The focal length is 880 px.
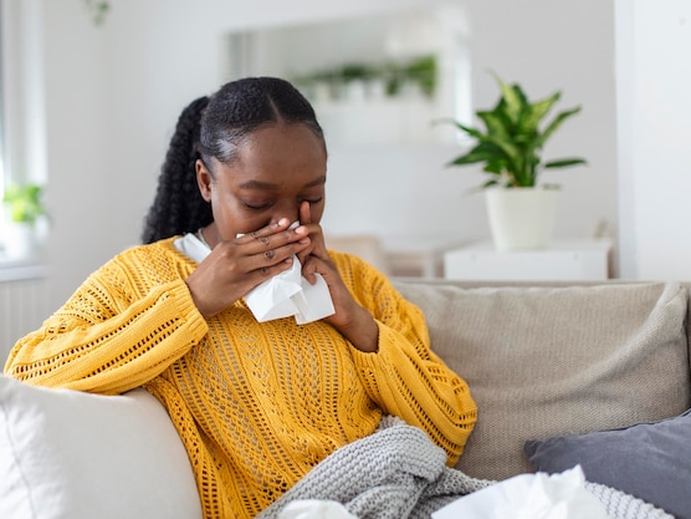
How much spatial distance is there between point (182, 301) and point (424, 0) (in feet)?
10.0

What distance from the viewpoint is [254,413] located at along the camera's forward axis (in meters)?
1.29

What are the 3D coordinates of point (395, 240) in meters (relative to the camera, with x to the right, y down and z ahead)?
(0.23, -0.09, 4.09)

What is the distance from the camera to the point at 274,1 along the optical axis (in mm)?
4264

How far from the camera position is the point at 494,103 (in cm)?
390

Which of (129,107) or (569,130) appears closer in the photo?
(569,130)

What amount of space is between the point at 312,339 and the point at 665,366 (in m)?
0.61

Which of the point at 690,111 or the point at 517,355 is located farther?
the point at 690,111

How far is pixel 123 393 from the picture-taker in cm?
127

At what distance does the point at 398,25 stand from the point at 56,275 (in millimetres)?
1964

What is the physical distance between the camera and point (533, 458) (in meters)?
1.43

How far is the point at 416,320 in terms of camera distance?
1.58m

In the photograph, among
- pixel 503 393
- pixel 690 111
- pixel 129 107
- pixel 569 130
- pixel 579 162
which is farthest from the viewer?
pixel 129 107

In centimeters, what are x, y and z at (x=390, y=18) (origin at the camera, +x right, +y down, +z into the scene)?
(21, -112, 406)

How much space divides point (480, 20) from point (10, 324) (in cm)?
243

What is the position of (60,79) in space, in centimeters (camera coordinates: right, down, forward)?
(-134, -85, 412)

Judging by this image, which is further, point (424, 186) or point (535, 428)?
point (424, 186)

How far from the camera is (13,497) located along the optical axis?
1020 millimetres

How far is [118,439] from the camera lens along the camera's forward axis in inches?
43.6

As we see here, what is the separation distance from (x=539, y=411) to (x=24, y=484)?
85 cm

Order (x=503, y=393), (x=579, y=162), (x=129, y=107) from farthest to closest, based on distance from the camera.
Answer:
(x=129, y=107), (x=579, y=162), (x=503, y=393)

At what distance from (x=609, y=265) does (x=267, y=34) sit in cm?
230

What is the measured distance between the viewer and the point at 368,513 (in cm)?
114
